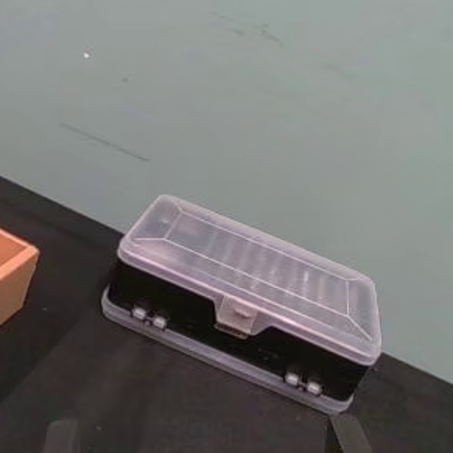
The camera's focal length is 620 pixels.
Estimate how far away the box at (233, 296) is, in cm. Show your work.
True span ≈ 15.4 cm
Opposite edges: (119, 248), (377, 357)
Apparent span = √((377 - 119)² + (357 - 248)²) = 280 px
Depth = focal length · true span / apparent span = 620 · 15.4 / 280 = 34.1 cm
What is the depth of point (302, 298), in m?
0.365
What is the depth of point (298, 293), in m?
0.366
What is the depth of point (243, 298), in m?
0.345
